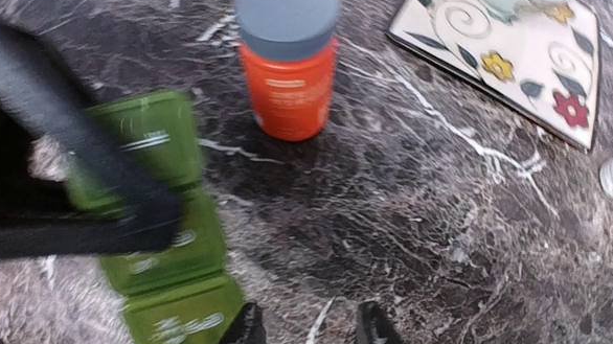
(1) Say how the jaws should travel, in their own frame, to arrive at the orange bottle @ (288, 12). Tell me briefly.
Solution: Estimate: 11 millimetres to the left, 70 millimetres up and 110 millimetres forward.
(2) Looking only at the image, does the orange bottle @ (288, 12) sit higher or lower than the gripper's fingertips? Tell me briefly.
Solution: In the image, the orange bottle @ (288, 12) appears higher than the gripper's fingertips.
